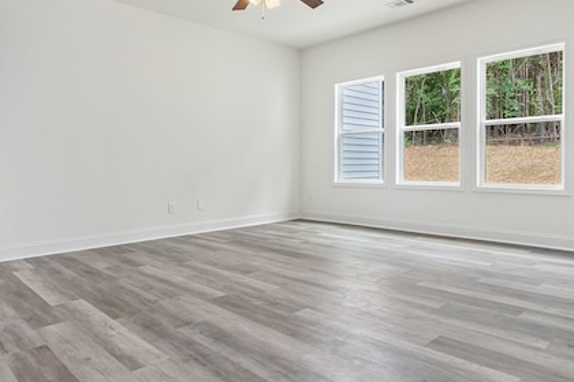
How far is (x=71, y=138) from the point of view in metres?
4.25

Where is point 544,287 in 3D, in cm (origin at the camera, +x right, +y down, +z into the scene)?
(185, 68, 289)

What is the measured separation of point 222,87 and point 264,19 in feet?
3.55

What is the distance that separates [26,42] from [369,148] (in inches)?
171

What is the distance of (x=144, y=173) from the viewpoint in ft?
15.8

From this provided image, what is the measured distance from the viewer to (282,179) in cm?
640

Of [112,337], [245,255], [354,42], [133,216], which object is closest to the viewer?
[112,337]

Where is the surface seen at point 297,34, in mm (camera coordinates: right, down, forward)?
(152, -2288, 5744)

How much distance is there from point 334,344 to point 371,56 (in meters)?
4.59

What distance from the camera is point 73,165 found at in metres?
4.27

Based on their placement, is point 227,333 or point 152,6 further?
point 152,6

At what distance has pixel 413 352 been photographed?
193 cm

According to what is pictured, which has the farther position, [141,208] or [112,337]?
[141,208]

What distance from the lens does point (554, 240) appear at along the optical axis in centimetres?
412

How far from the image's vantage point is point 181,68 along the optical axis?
507 centimetres

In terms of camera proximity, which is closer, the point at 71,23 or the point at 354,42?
the point at 71,23

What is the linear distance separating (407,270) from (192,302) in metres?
1.76

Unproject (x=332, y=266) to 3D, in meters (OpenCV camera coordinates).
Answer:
(0.40, 0.65, 3.53)

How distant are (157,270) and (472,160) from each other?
3.65 metres

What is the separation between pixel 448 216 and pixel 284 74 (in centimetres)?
331

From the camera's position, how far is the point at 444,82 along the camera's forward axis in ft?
16.4

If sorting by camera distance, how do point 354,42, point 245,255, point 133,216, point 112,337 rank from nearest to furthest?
point 112,337
point 245,255
point 133,216
point 354,42

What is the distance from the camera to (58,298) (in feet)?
9.09
